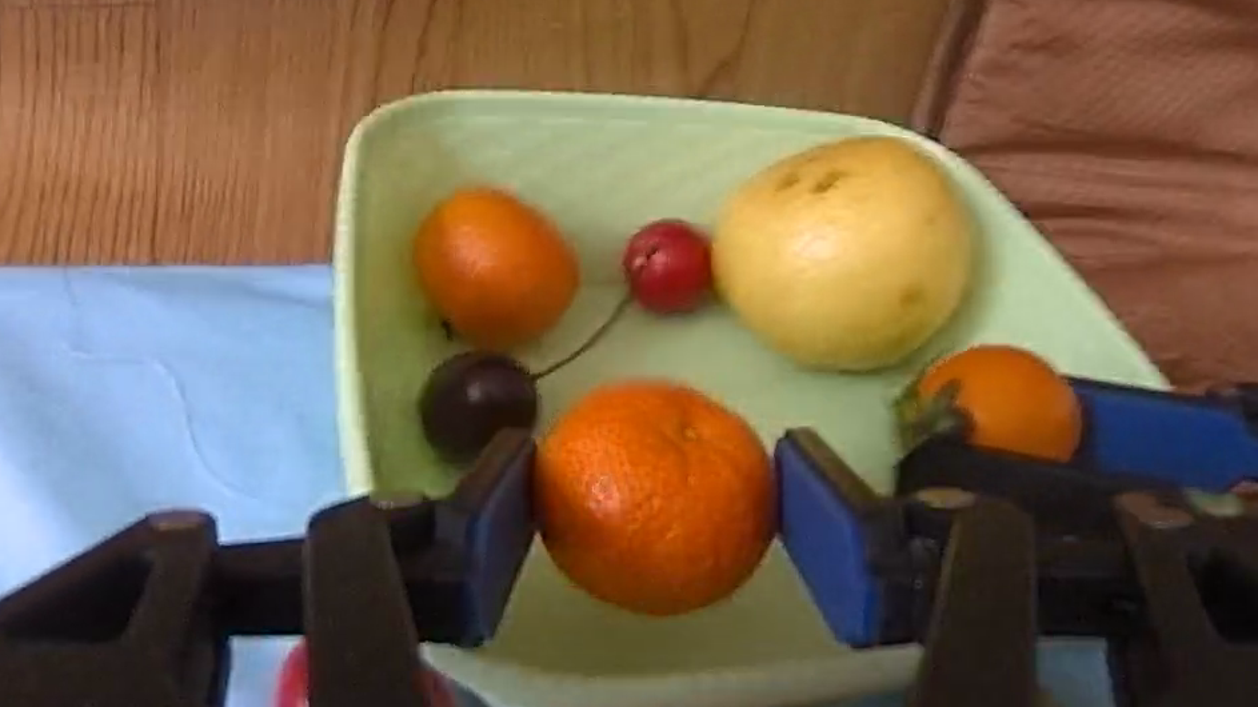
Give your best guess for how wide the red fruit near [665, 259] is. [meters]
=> Around 0.023 m across.
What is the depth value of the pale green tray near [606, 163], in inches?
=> The pale green tray near [606, 163] sits about 10.5 in away.
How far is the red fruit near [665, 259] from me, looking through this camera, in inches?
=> Around 10.3 in.
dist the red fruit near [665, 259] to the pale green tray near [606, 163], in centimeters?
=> Around 3.0 cm, point to point.
